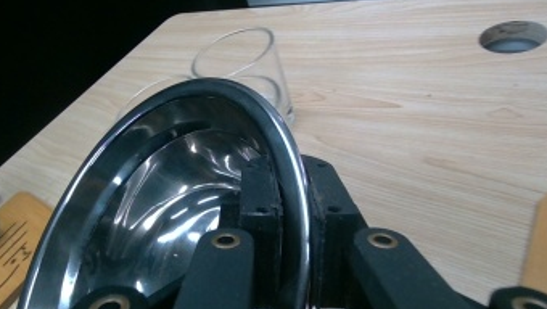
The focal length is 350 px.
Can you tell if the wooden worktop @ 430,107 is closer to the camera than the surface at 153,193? no
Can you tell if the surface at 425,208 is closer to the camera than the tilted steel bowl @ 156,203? no
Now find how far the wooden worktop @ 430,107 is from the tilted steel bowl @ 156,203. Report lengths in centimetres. 23.1 centimetres
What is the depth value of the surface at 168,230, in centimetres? 16.7 centimetres
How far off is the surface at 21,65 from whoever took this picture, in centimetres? 114.7 centimetres
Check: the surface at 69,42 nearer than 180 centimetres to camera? yes
